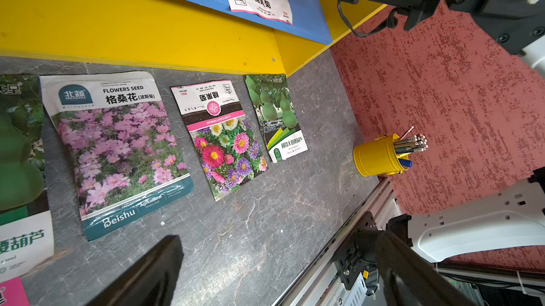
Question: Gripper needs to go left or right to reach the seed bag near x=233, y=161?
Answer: For the seed bag near x=233, y=161, it's left.

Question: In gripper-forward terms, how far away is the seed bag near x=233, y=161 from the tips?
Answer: 21.5 cm or so.

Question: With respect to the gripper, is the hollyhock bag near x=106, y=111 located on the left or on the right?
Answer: Looks like left.

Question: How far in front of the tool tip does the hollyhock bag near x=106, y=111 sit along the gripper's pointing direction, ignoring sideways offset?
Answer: Something like 16.2 cm.

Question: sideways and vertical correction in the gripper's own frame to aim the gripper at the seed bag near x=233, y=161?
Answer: Move 7.5 cm left and 11.1 cm down.

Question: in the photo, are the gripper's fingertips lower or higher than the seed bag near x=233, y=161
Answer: In the photo, the gripper's fingertips appear lower than the seed bag near x=233, y=161.

